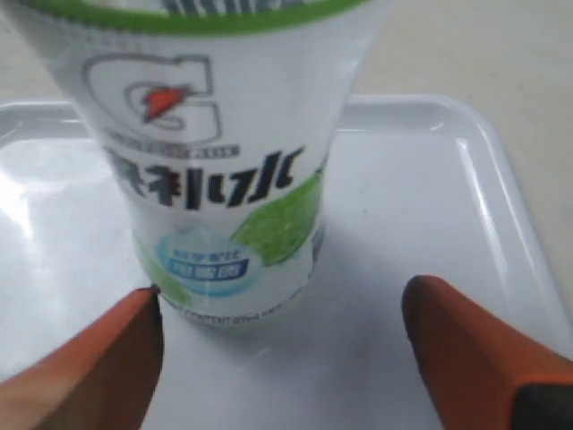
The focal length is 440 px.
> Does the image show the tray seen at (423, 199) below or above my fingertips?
Above
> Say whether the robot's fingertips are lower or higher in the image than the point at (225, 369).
Higher
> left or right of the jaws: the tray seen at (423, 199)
Right
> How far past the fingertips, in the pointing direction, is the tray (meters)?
Roughly 0.095 metres
